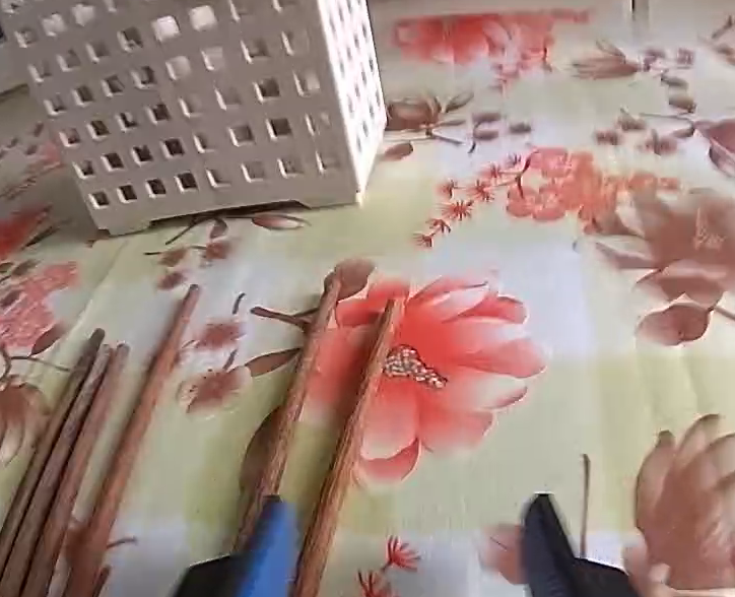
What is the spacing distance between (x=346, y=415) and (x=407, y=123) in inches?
7.72

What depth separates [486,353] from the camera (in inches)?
7.43

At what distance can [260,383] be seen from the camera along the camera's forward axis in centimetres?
19.9

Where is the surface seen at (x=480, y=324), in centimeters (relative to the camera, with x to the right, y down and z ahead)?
(3.6, 0.8, 19.9)

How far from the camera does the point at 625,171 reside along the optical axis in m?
0.26

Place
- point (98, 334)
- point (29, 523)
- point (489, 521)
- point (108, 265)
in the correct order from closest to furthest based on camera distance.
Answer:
point (489, 521) < point (29, 523) < point (98, 334) < point (108, 265)

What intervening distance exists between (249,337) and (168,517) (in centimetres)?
7.3

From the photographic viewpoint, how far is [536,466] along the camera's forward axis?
15.4 centimetres

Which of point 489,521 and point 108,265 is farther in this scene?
point 108,265

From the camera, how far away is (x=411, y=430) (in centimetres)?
17.2

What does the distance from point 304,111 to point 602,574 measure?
205 millimetres

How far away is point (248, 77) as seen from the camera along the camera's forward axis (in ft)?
0.77

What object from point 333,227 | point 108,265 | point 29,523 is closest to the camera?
point 29,523

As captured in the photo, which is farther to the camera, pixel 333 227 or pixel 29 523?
pixel 333 227

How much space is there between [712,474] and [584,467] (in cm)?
3.5

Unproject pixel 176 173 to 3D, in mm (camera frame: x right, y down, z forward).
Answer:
(-86, -58, 271)

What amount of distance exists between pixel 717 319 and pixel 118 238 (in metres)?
0.27

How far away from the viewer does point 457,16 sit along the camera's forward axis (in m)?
0.40

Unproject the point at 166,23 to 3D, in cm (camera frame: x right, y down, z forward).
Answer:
(-7.9, -10.9, 22.2)

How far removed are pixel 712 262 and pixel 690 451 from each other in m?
0.09

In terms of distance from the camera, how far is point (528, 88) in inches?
13.38

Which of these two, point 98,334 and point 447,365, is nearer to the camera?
point 447,365

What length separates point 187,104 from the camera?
248 mm
